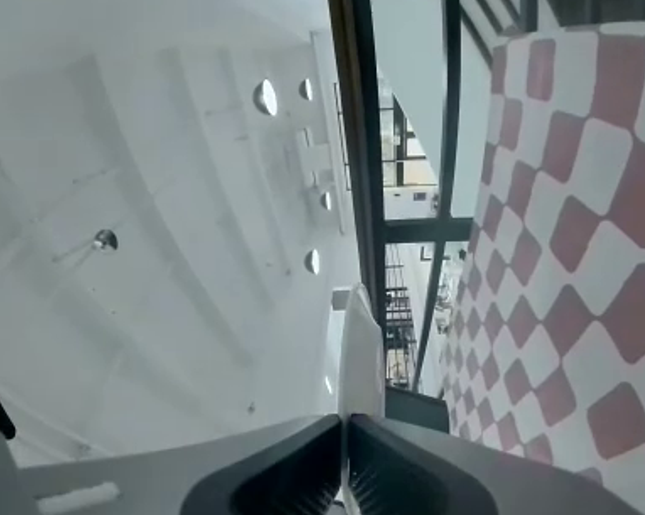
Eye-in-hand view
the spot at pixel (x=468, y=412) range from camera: 56.6 centimeters
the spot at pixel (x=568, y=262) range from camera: 24.0 centimeters
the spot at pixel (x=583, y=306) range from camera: 20.8 centimeters
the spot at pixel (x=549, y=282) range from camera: 27.9 centimeters
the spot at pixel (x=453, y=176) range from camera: 59.4 centimeters
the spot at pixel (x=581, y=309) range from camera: 21.1 centimeters
